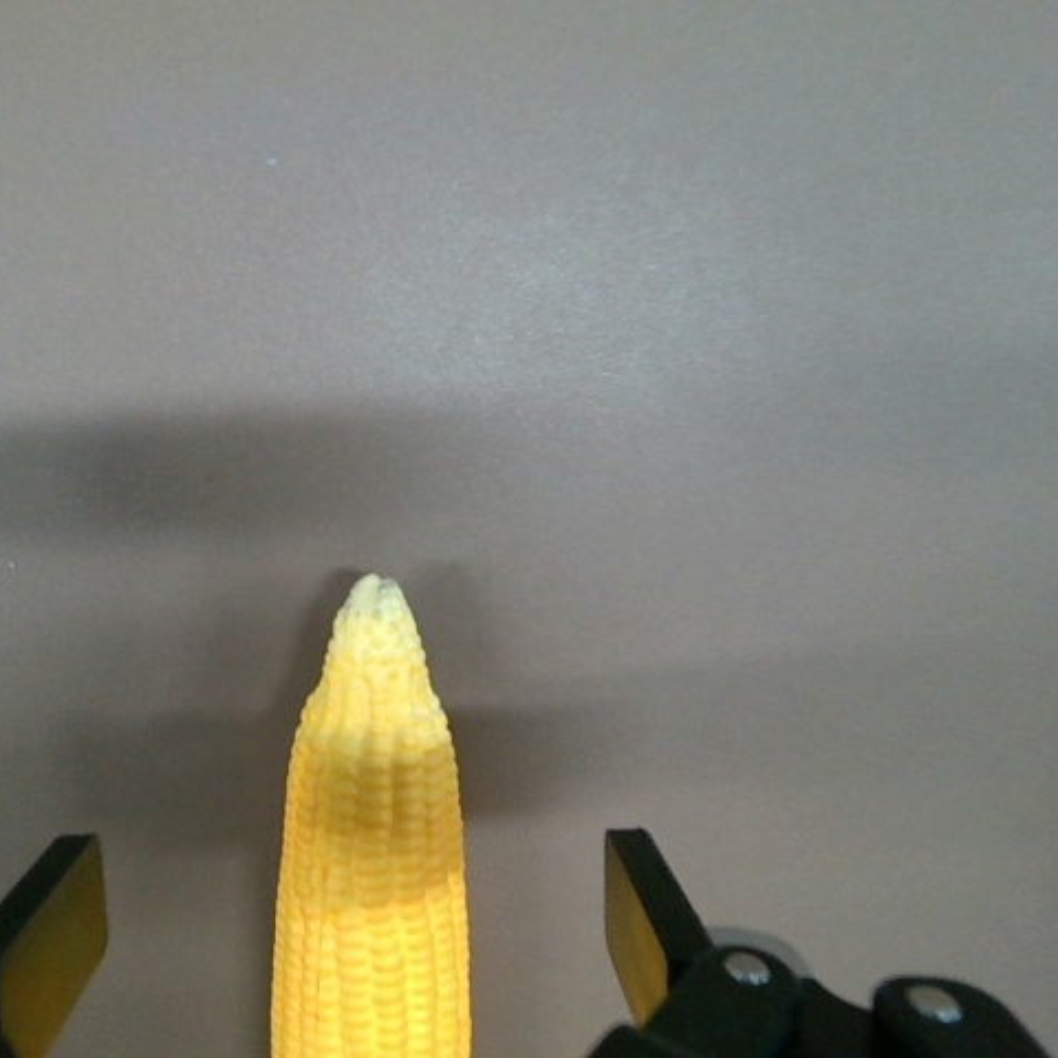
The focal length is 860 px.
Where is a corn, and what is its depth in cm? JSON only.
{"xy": [371, 898], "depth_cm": 17.8}
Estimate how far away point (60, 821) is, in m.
0.220
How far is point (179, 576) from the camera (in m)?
0.210
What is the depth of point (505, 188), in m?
0.197
